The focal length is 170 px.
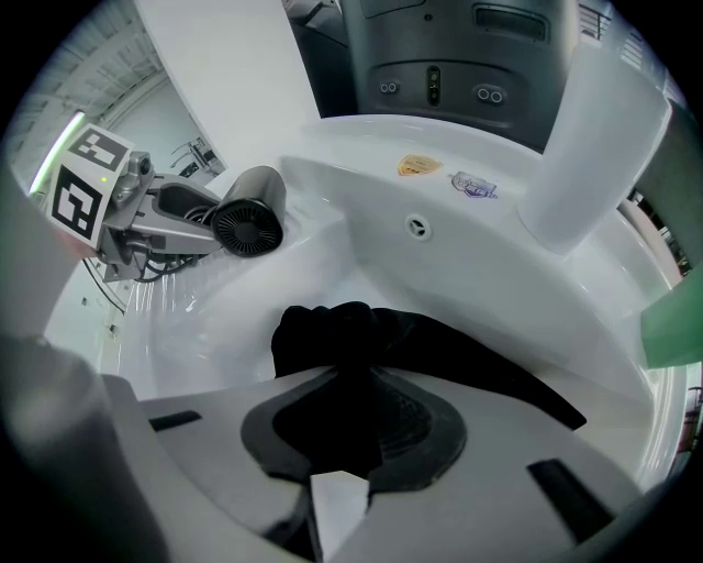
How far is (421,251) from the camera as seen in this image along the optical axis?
5.98 inches

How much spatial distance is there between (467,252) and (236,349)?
0.271 metres

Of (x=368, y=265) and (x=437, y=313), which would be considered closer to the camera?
(x=437, y=313)

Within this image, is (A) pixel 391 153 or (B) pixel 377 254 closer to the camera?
(A) pixel 391 153

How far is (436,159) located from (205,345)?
326 millimetres

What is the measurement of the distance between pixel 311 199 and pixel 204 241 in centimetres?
15.5

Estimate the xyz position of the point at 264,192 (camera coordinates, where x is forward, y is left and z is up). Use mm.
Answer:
(136, 87, 86)

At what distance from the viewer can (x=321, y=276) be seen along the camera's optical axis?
0.717 feet

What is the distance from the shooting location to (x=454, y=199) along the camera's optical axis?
0.345ft

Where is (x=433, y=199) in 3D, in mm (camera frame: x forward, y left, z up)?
(112, -60, 63)

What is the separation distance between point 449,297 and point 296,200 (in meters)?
0.250

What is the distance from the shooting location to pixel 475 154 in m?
0.113

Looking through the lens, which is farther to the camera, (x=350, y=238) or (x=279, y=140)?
(x=279, y=140)

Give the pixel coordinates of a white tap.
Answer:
[599,144]

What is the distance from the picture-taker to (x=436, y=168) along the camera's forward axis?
12.5 centimetres

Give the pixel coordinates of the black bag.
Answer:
(439, 342)

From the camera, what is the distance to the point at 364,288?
0.240 metres

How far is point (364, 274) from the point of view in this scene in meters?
0.243

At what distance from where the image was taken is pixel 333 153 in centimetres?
18.2
